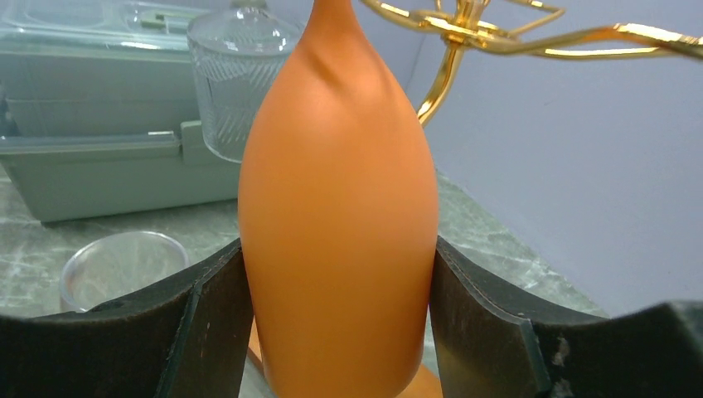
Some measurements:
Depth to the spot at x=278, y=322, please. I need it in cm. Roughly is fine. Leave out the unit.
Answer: 11
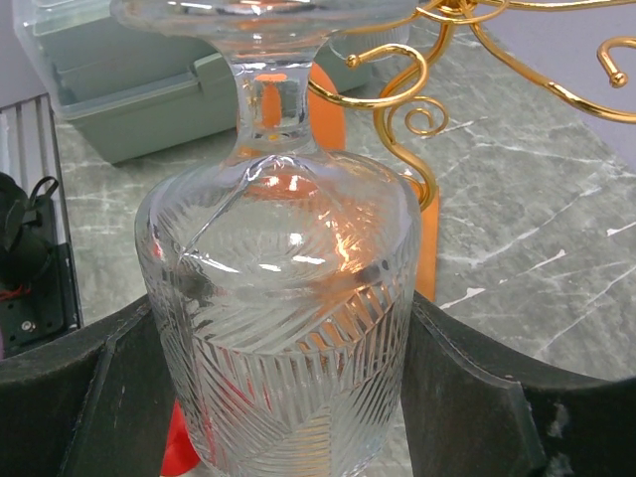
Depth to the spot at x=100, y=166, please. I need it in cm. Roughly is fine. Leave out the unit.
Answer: 59
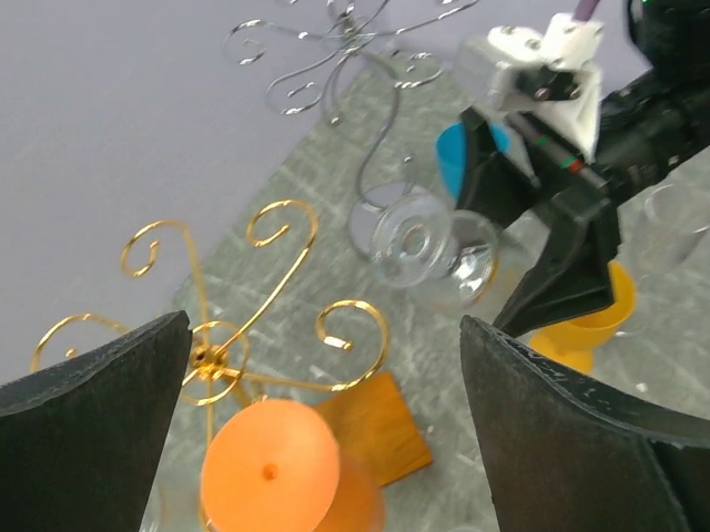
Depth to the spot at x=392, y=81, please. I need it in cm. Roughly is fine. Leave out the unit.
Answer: 91
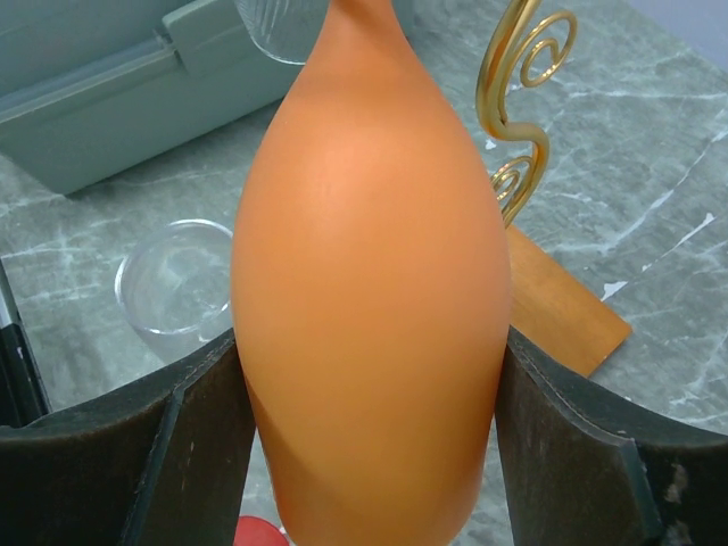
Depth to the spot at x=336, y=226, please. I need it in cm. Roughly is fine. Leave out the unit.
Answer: 9
